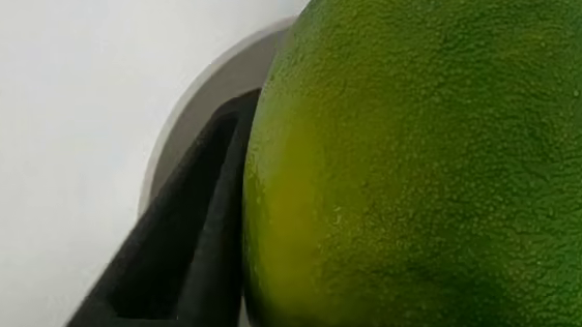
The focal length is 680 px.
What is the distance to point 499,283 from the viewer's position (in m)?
0.08

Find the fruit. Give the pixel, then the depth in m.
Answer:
(455, 201), 0.079 m

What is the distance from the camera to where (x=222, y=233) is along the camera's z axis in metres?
0.10

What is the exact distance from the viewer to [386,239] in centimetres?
8.1

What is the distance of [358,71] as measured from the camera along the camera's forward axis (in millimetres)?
86

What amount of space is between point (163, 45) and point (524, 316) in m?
0.19

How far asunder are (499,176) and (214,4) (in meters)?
0.19

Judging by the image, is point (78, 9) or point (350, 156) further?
point (78, 9)

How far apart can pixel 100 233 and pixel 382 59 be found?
0.16 meters

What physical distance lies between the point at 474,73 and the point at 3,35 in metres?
0.19

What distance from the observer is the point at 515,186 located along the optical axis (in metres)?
0.08

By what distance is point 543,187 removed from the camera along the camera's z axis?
0.254 feet

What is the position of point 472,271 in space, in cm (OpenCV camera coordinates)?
(2.2, 1.3, 7.8)

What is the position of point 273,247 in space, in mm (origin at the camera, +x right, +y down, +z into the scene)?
(-2, 11, 91)

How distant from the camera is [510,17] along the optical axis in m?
0.08

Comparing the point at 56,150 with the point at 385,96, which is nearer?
the point at 385,96

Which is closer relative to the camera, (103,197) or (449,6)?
(449,6)

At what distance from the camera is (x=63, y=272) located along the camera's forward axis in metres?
0.22
